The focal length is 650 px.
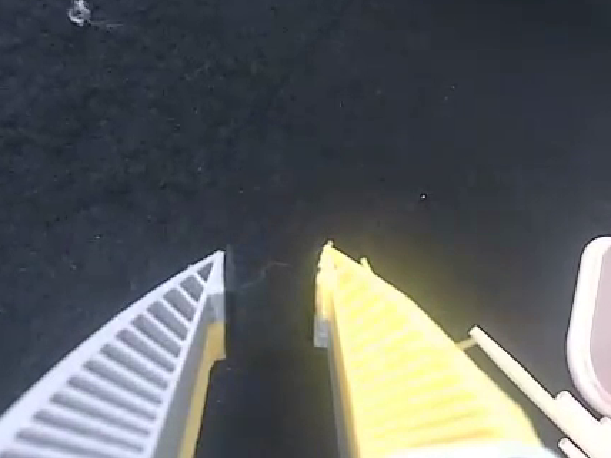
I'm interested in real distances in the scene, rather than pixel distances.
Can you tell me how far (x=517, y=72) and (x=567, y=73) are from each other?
0.029 meters

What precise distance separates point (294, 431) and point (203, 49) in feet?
0.407

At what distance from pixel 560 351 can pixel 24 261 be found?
17.2cm

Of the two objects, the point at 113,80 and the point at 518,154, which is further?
the point at 518,154

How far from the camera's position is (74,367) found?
10.6 centimetres

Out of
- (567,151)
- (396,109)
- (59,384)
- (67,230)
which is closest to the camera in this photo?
(59,384)

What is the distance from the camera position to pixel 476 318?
0.713 feet

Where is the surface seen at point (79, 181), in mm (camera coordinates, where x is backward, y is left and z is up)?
(-182, 64, 13)

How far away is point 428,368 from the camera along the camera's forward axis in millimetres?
104

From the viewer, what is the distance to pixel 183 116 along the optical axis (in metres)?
0.202

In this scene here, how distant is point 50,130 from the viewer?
184 mm

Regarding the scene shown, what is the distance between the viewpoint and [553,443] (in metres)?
0.209

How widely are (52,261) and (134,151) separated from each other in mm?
41

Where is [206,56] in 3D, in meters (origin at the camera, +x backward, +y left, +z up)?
(-0.214, 0.033, 0.058)

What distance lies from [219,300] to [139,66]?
10.0cm

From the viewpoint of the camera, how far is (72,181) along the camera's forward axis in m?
0.181

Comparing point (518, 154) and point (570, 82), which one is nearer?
point (518, 154)

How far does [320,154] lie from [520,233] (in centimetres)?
8.1

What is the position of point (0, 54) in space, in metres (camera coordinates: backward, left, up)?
(-0.186, 0.089, 0.051)

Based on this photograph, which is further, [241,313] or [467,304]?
[467,304]

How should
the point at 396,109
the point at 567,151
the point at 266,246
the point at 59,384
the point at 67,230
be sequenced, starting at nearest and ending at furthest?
the point at 59,384 < the point at 67,230 < the point at 266,246 < the point at 396,109 < the point at 567,151

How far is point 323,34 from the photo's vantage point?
0.238 m

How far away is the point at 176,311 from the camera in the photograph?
125 millimetres
